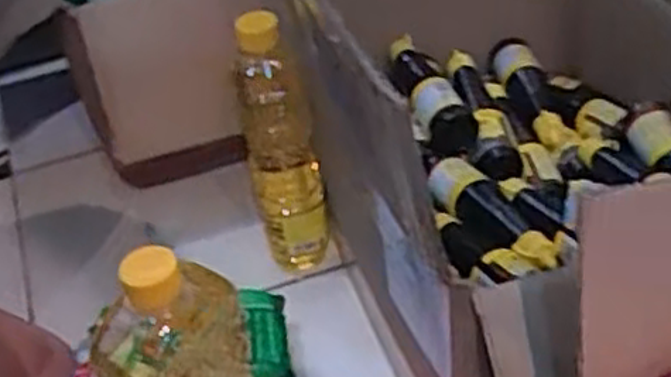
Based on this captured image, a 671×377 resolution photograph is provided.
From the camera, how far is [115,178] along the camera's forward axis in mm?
1070

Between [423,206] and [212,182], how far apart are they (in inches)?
21.94

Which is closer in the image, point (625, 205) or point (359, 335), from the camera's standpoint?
point (625, 205)

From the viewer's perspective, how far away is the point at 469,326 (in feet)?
1.87

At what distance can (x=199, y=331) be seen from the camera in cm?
63.3

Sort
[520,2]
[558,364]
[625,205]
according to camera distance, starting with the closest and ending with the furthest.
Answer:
[625,205], [558,364], [520,2]

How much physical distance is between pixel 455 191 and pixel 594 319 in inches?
11.69

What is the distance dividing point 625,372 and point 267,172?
0.46 metres

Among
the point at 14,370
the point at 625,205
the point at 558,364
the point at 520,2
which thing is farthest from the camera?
the point at 520,2

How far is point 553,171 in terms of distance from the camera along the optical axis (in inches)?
33.12

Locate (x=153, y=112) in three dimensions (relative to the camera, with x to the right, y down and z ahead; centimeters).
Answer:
(-16.9, -7.1, 88.8)

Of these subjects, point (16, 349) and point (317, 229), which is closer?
point (16, 349)

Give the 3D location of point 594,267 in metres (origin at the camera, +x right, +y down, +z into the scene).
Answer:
(0.118, 0.036, 0.423)

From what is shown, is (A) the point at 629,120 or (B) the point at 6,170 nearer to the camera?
(A) the point at 629,120

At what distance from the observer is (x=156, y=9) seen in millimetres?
925

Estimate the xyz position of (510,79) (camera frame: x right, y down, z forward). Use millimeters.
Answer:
(172, -107, 917)

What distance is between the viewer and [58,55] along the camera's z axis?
1123mm

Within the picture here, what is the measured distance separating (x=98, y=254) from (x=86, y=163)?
112 millimetres

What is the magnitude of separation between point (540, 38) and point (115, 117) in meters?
0.53

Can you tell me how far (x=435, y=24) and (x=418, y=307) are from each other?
66.3cm

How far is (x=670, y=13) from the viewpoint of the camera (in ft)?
3.12

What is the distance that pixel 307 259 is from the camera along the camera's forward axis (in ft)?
2.98

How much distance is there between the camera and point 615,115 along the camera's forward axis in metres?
0.84
